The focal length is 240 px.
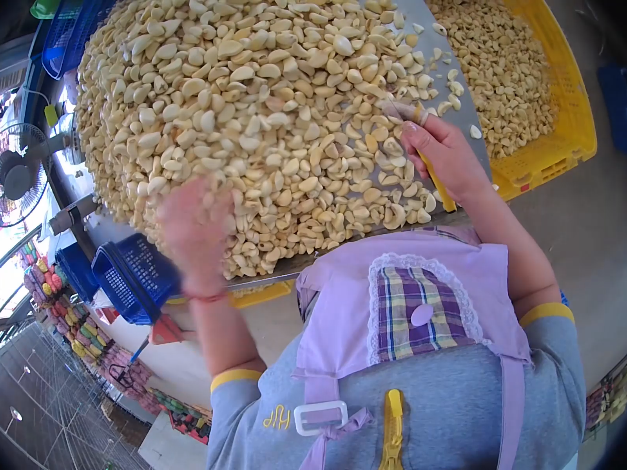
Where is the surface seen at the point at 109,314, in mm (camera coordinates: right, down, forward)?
(-1860, 731, 1523)

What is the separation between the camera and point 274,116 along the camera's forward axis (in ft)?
1.01

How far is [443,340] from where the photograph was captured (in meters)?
0.13

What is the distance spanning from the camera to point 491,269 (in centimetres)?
20.8

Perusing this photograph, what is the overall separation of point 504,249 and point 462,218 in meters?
0.14

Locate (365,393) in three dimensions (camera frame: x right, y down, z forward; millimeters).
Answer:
(42, 124, 156)

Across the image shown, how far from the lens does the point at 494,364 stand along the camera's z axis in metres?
0.12

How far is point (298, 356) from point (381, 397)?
82 mm

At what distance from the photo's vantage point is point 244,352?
1.167 feet

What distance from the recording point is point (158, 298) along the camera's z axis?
0.49 meters

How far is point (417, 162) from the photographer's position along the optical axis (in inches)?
10.24

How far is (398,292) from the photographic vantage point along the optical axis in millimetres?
193

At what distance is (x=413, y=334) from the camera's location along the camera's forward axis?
0.500ft

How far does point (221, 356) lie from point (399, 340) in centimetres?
29.0

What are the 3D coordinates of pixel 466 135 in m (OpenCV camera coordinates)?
(0.237, -0.153, 0.295)
